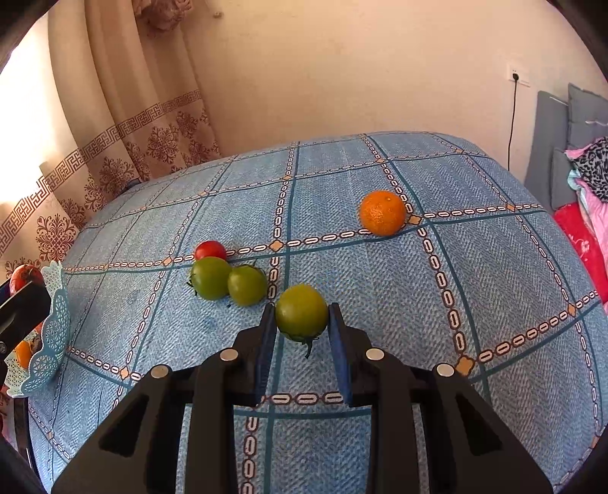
Would you mind estimating how wide the green tomato @ (247, 284) is?
(A) 4.5 cm
(B) 7.3 cm
(C) 2.8 cm
(D) 1.7 cm
C
In terms of depth, which comes first from the camera: the blue checked bedspread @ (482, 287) or the orange @ (380, 209)?
(A) the orange
(B) the blue checked bedspread
B
What is the distance between the camera and the green tomato @ (247, 284)?
(A) 15.8 cm
(B) 7.9 cm
(C) 31.7 cm
(D) 63.8 cm
A
